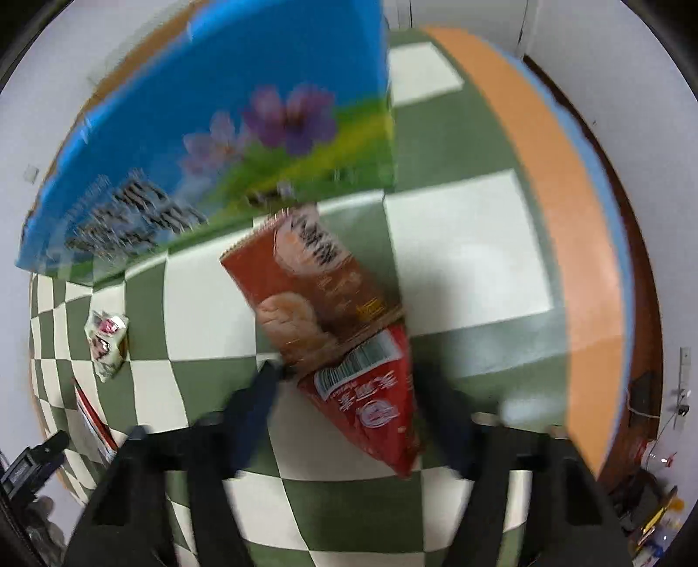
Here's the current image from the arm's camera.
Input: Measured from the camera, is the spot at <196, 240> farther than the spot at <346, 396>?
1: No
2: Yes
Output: 2: Yes
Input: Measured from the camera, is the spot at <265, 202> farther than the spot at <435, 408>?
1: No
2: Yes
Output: 2: Yes
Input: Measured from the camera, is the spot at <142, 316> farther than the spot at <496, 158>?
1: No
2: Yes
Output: 2: Yes
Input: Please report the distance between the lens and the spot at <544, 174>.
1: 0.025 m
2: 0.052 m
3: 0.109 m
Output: 3: 0.109 m
